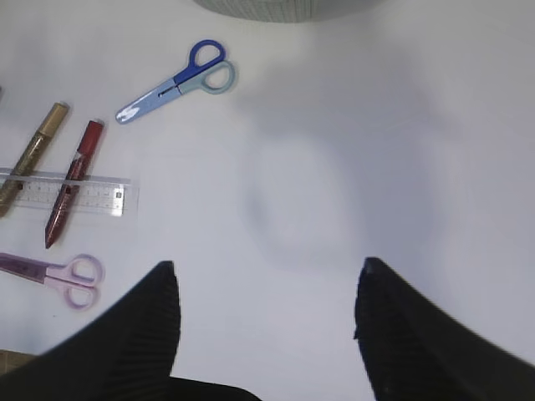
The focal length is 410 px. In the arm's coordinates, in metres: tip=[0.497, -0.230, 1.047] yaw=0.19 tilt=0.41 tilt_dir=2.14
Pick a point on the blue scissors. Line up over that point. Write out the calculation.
Blue scissors: at (176, 81)
Spot straight below the gripper: (304, 197)
Error right in the picture ~ -0.121 m
Error up in the picture ~ 0.109 m
Picture right, in the arm's axes = (cos(yaw), sin(yaw)) = (cos(0.19), sin(0.19)) = (0.982, 0.189)
Picture up, in the arm's axes = (-sin(yaw), cos(yaw)) = (-0.189, 0.982)
Move = error right * picture right + error up * picture up = -0.121 * (0.982, 0.189) + 0.109 * (-0.189, 0.982) = (-0.139, 0.084) m
Goal = tip + move = (0.497, -0.230) + (-0.139, 0.084) = (0.358, -0.146) m
Distance to move = sqrt((-0.139)**2 + 0.084**2) = 0.162 m
Lined up already (within 0.02 m)? 0.162 >= 0.02, so no
